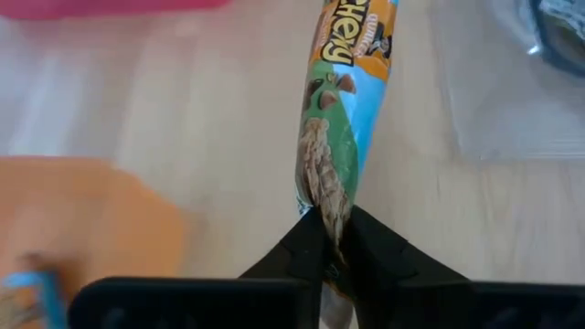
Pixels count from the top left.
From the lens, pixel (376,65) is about 10.2 cm away.
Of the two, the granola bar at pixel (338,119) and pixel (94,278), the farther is pixel (94,278).
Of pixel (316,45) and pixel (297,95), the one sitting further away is pixel (297,95).
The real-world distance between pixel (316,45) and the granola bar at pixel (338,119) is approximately 3.1 cm.
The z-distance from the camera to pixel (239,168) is 19.0 cm.
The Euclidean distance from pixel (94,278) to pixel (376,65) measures 19.9 cm.
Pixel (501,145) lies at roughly 16.8 cm from the camera.
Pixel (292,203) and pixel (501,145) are 12.5 cm apart.
